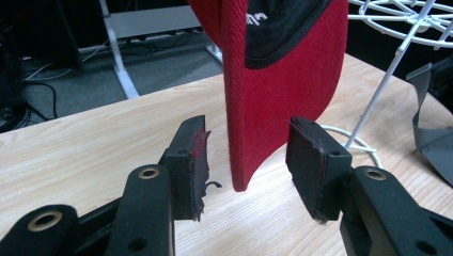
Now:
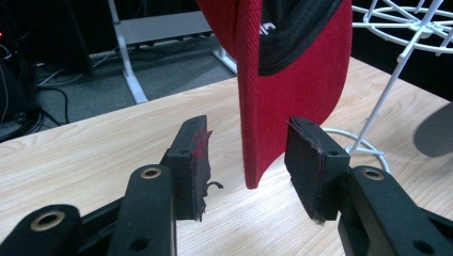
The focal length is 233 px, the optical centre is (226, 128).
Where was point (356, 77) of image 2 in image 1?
[349, 73]
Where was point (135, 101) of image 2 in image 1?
[126, 97]
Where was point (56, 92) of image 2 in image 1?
[43, 87]
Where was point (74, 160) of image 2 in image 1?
[57, 158]
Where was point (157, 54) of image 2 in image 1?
[149, 49]
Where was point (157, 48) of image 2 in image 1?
[149, 43]
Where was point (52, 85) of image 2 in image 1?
[40, 80]
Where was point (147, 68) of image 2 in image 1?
[139, 63]
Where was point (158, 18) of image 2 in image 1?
[150, 12]
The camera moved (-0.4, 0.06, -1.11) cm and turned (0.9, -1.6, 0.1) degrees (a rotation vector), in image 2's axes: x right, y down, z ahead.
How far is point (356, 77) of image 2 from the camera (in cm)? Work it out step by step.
Match in image 1: (349, 73)
Lens distortion: small
Without the rotation = (349, 73) rotated by (-0.9, 1.6, -0.1) degrees = (357, 76)
Shift in x = 357 - 356 = 1 px, too small to triangulate
Estimated depth ≈ 55.4 cm
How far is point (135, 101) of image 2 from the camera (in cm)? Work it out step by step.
Match in image 1: (126, 97)
Lens distortion: small
Without the rotation = (126, 97) rotated by (-0.9, 1.6, -0.1) degrees = (134, 101)
Shift in x = 134 - 135 = -1 px, too small to triangulate
Estimated depth ≈ 142.7 cm
